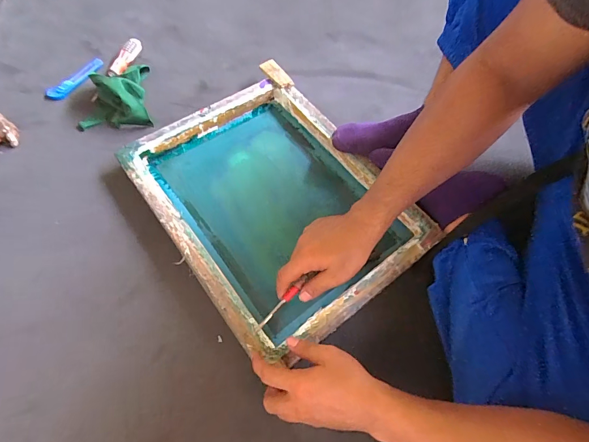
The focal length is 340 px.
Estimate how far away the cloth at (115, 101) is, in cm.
68.0
